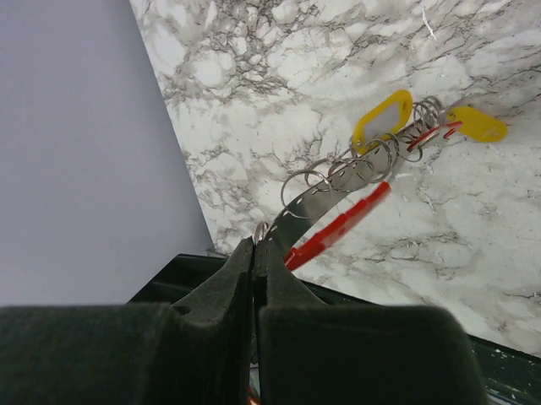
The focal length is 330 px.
Prompt: I need the width of the yellow tag at (x=479, y=126). Answer in a sentence.
Response: The real-world width of the yellow tag at (x=479, y=126) is close to 2.0 cm.

Prompt: How far away does the yellow tag at (x=479, y=126) sit from the point where this was shot? Answer in a sentence.
Response: The scene depth at the yellow tag at (x=479, y=126) is 25.8 cm.

Prompt: How big is the yellow tag at (x=479, y=126) along its longest side? Answer in a sentence.
Response: In real life, the yellow tag at (x=479, y=126) is about 4.4 cm long.

